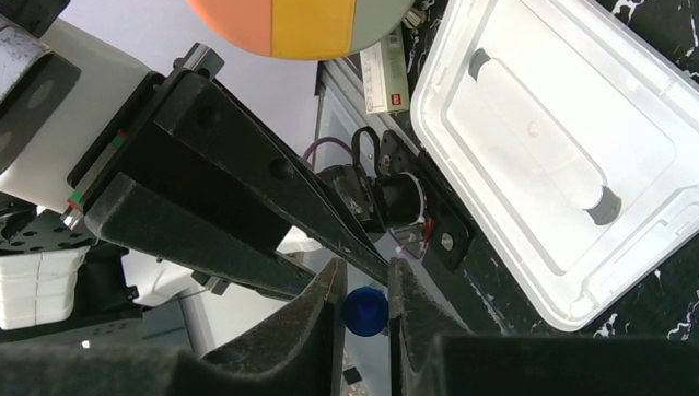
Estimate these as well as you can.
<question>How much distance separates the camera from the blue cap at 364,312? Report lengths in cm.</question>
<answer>12.0 cm.</answer>
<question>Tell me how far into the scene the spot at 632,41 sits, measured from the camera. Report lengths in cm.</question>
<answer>29.6 cm or so.</answer>
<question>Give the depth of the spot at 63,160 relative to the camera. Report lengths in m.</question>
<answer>Somewhere near 0.167 m.</answer>
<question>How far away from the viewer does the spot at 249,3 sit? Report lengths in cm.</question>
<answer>Estimated at 41.6 cm.</answer>
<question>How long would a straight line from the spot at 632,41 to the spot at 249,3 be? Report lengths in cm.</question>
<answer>Estimated: 30.1 cm.</answer>
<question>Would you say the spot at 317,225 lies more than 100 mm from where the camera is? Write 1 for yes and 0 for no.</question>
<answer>1</answer>
